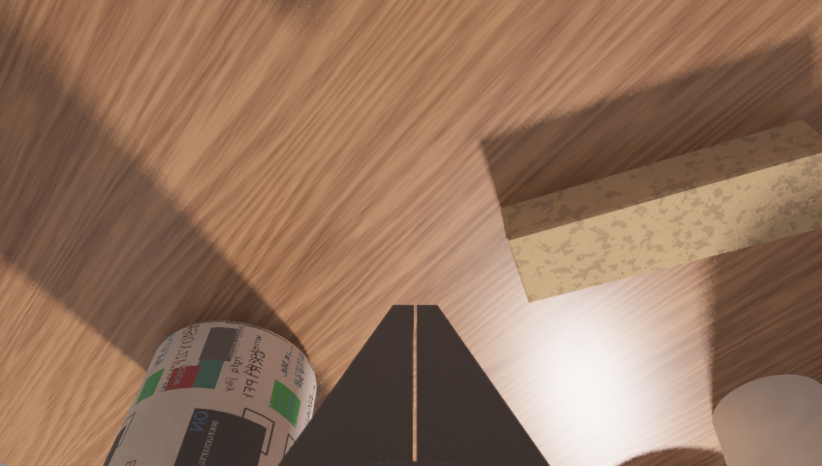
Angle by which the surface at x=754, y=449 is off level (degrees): 86
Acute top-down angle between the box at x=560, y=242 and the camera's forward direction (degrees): 68
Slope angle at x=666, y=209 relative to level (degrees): 0
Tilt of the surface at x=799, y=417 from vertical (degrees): 4
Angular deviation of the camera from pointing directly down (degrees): 36
